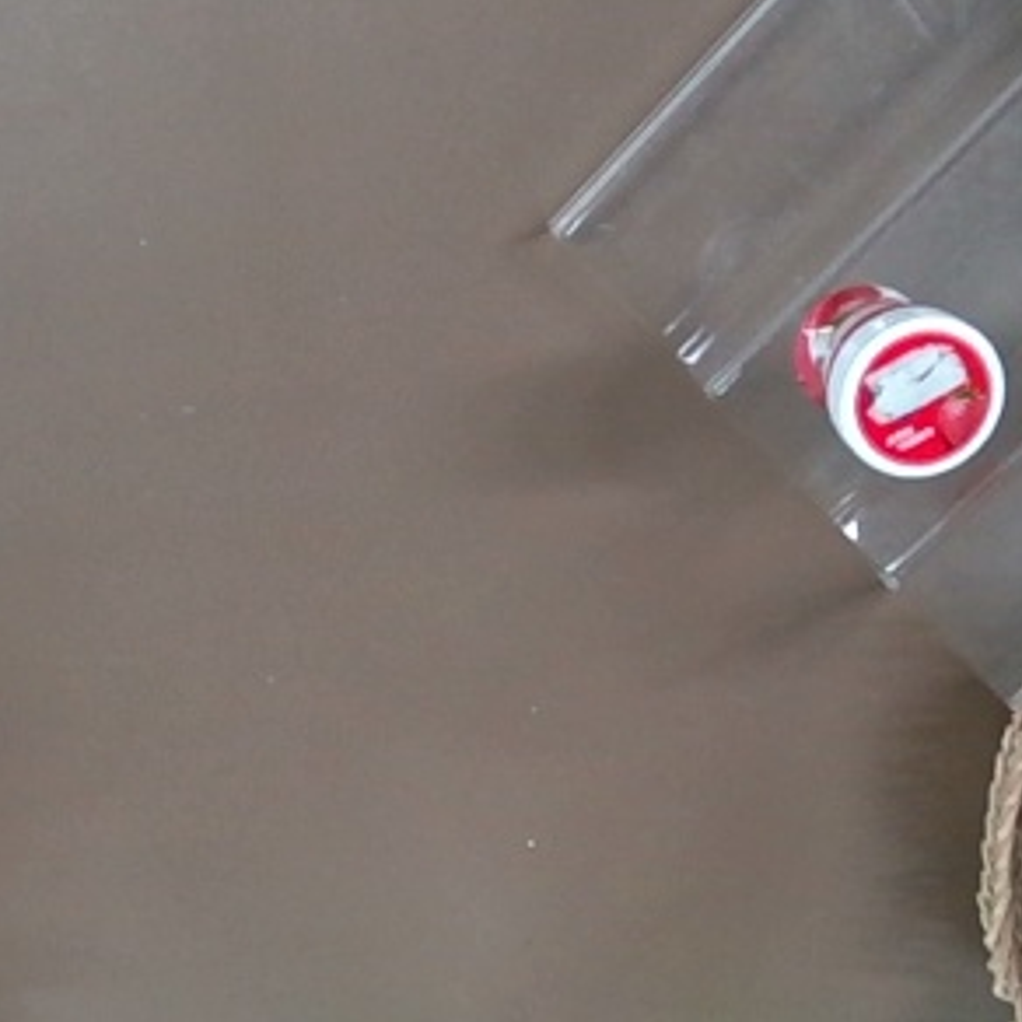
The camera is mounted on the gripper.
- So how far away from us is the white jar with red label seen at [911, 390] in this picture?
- 43 cm
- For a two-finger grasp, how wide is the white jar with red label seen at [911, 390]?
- 5 cm
